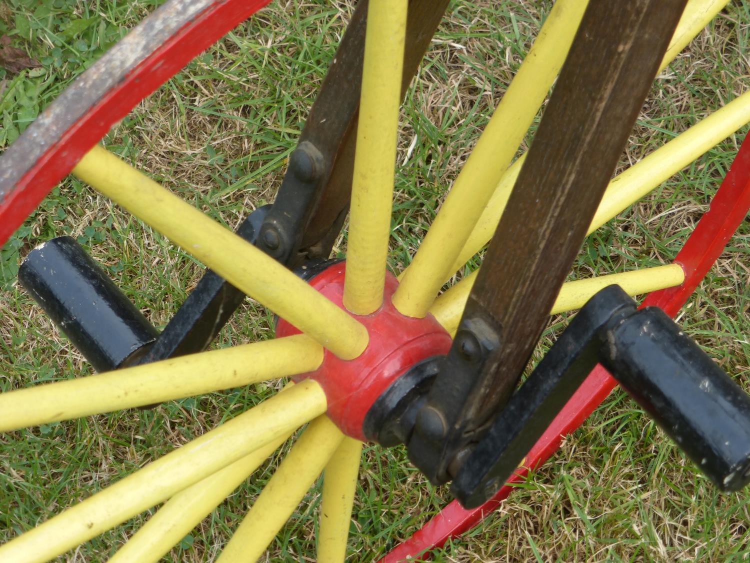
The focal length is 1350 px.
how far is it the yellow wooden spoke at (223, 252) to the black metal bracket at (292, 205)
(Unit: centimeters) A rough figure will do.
15 cm.

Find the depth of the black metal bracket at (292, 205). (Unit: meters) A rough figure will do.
0.90 m.

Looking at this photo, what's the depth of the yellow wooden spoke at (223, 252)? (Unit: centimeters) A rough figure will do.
76 cm.

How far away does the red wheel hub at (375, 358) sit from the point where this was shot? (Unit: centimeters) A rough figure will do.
86 cm.

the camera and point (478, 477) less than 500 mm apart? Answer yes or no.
No.

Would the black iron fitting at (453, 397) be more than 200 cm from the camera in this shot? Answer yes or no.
No.

